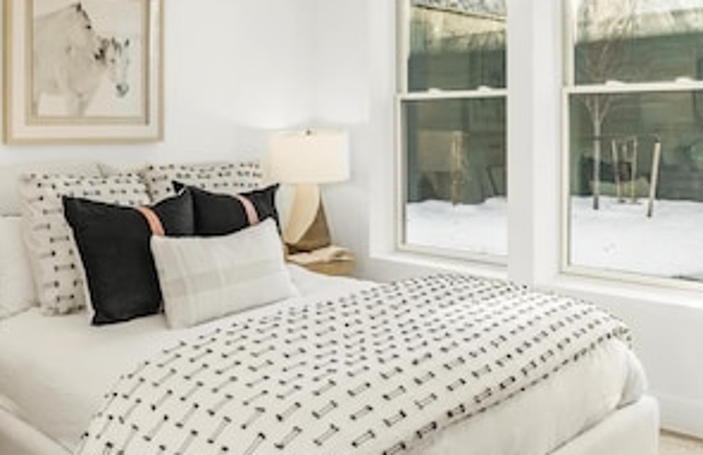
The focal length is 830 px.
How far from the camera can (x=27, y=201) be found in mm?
3081

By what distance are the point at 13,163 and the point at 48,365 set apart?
4.45 feet

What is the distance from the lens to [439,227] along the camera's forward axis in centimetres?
442

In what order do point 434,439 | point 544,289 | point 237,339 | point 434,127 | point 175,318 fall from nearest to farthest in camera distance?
point 434,439, point 237,339, point 175,318, point 544,289, point 434,127

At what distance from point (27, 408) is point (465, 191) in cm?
245

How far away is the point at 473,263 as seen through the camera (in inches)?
166

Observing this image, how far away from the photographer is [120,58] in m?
3.83

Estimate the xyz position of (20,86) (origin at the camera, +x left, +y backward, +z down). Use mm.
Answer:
(1393, -3546, -597)

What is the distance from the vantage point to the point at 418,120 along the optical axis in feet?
14.7

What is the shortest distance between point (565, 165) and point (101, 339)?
2240mm

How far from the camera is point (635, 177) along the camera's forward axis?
141 inches

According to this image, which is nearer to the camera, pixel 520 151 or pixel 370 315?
pixel 370 315

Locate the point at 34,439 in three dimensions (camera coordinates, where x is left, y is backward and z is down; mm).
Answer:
(919, -2476, 615)

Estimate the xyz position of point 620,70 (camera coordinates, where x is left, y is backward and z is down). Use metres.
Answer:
(-1.20, -3.59, -0.70)

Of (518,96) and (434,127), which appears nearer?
(518,96)

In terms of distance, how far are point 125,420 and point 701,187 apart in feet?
8.15

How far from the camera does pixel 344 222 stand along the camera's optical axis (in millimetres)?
4591

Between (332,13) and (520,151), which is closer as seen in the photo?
(520,151)

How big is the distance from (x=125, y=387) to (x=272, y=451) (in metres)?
0.59

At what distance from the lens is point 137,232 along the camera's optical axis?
288cm

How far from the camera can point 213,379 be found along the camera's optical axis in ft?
6.57

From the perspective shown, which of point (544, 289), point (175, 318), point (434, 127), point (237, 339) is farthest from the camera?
point (434, 127)

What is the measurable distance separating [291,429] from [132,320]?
4.11ft
